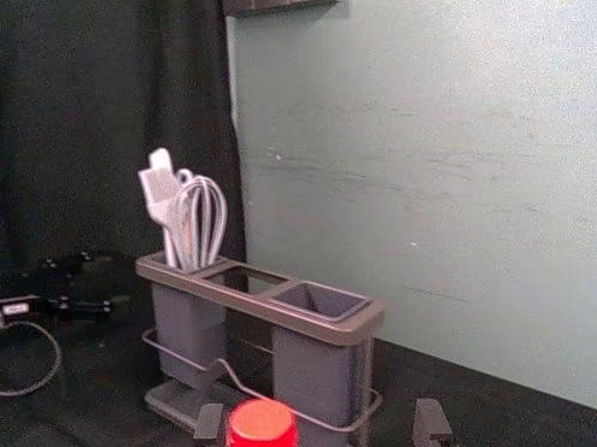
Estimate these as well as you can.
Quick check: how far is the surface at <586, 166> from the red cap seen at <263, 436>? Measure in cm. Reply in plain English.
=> My estimate is 69.3 cm.
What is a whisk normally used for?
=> A whisk is normally used for beating or blending ingredients such as eggs and cream.
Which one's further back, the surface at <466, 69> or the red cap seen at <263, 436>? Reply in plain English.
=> The surface at <466, 69>, it's more distant.
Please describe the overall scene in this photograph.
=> A grey and brown utensil holder stands on a black surface, with several light-coloured kitchen tools gathered at one end. A bright red object is visible at the bottom edge between two dark gripper tips. Behind the holder are a black curtain and a pale, scuffed wall.
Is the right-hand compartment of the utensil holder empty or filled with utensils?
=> It appears empty.
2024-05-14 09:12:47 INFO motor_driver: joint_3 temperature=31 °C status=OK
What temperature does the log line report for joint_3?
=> The log line reports a temperature of 31 °C for joint_3.
